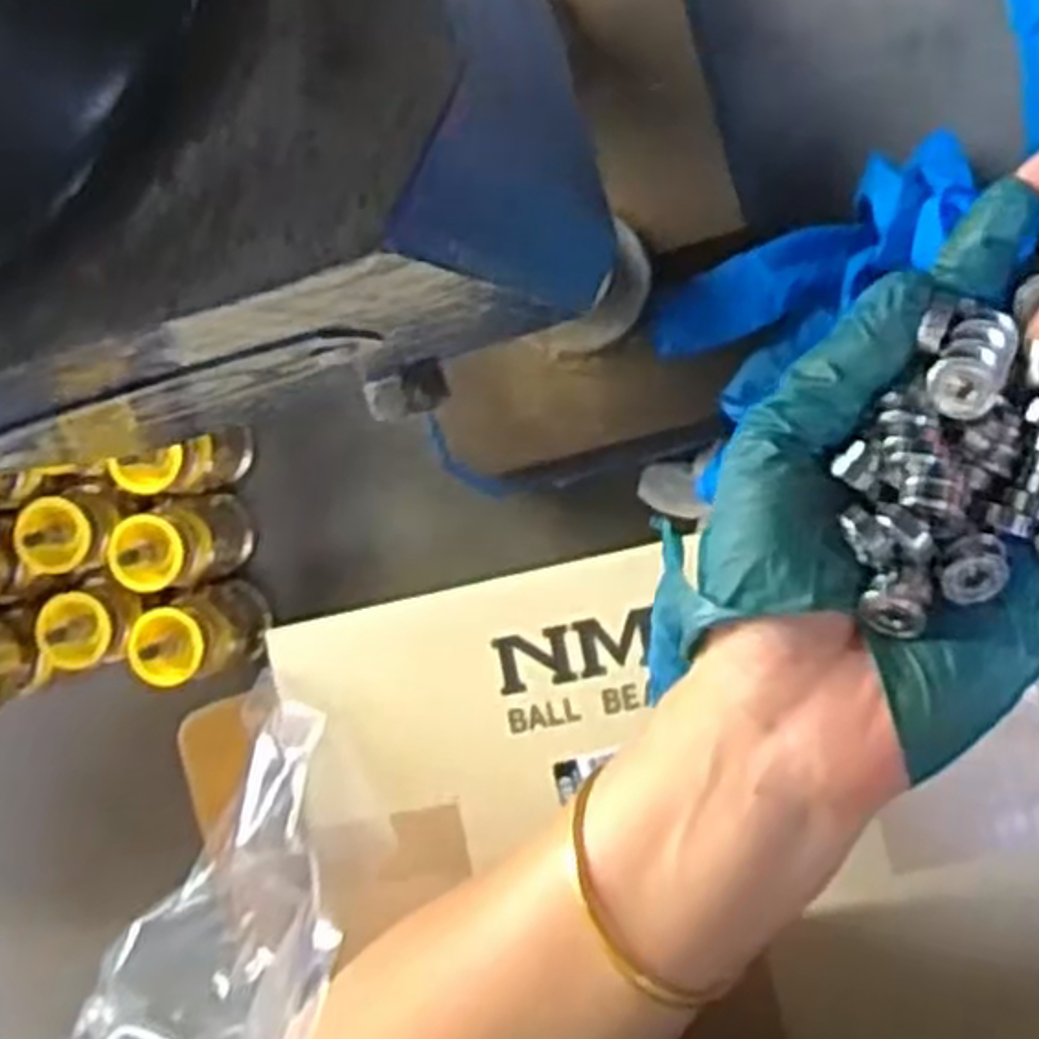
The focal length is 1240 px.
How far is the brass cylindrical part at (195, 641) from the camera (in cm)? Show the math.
Edge pixels: (123, 661), (267, 610)
True size ≈ 5.3 cm
Apparent size = √((267 − 123)² + (661 − 610)²) = 153 px
Depth = focal length × true size / apparent size = 1240 × 5.3 / 153 = 43.0 cm
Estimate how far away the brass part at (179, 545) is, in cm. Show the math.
Edge pixels: (104, 563), (254, 531)
True size ≈ 5.4 cm
Apparent size = √((254 − 104)² + (563 − 531)²) = 153 px
Depth = focal length × true size / apparent size = 1240 × 5.4 / 153 = 43.8 cm
